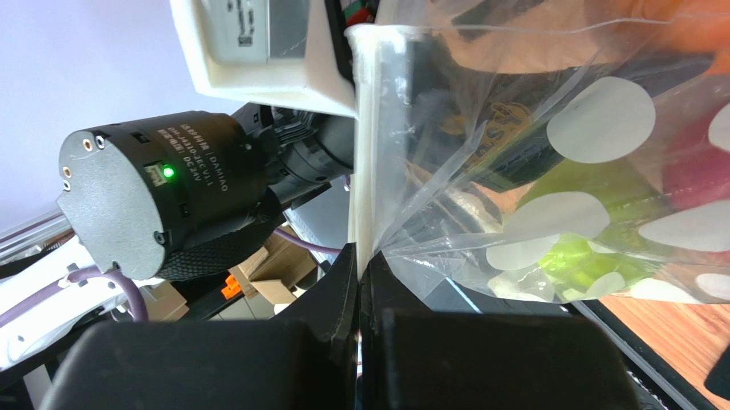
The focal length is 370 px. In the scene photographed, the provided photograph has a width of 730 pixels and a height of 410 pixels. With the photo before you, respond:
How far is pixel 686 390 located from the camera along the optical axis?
11.41 inches

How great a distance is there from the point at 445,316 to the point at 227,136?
14.2 centimetres

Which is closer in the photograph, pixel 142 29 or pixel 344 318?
pixel 344 318

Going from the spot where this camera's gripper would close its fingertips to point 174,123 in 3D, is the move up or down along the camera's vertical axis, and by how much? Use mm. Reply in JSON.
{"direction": "up", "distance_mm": 48}

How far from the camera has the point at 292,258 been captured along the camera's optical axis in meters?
1.350

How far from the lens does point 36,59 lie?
47.1 centimetres

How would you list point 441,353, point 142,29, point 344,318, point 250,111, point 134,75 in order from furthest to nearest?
point 134,75 > point 142,29 > point 250,111 > point 344,318 > point 441,353

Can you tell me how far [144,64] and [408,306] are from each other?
639mm

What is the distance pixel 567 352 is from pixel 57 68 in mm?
659

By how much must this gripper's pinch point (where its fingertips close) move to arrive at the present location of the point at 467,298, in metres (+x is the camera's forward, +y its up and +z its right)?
(0.321, -0.104, 0.139)

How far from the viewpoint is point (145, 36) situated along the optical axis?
532 millimetres

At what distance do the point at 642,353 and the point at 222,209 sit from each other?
0.355 metres

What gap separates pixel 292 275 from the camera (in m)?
1.361

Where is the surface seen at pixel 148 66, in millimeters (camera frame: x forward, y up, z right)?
(569, 214, -330)

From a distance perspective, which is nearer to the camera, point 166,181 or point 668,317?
point 166,181

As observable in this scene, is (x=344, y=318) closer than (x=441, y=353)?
No

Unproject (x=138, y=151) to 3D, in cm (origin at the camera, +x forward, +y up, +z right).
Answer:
(12.6, 1.8, -7.7)

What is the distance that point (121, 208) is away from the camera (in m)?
0.132

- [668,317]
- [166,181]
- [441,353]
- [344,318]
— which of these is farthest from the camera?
[668,317]

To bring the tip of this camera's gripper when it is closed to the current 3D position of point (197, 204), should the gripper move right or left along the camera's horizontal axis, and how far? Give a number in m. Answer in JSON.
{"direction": "left", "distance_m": 0.061}

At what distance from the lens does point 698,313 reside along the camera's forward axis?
0.816ft

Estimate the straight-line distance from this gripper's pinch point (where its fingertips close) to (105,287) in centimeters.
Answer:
19.7

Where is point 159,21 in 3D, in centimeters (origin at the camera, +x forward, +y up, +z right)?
(53.0, 26.5, -29.2)

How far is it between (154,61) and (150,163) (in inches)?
21.70

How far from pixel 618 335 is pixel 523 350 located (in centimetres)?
36.9

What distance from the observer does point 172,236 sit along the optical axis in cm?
13.1

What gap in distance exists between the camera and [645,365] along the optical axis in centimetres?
31.1
